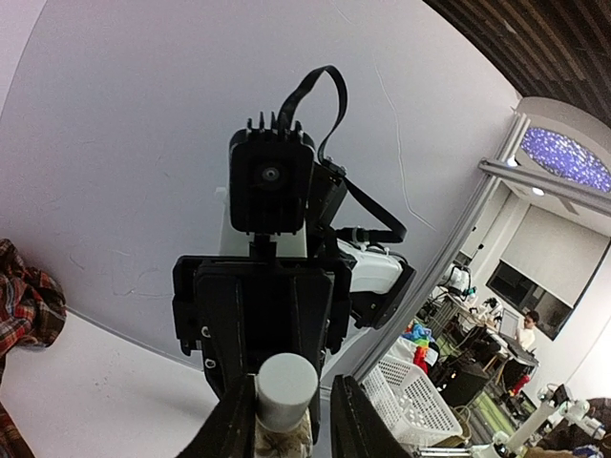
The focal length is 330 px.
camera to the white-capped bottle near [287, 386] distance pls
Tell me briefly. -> Around 8 cm.
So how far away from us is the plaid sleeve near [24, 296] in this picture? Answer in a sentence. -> That's 49 cm.
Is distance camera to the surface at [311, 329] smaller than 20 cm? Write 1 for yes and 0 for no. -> 1
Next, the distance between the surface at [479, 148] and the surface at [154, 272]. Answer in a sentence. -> The distance is about 77 cm.
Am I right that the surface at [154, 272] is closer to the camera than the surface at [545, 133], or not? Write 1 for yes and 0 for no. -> 1
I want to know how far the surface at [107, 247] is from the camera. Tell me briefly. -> Approximately 60 cm.
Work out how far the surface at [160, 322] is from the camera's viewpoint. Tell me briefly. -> 66 cm, roughly.
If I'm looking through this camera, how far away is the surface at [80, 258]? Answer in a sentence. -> The surface at [80, 258] sits about 60 cm away.
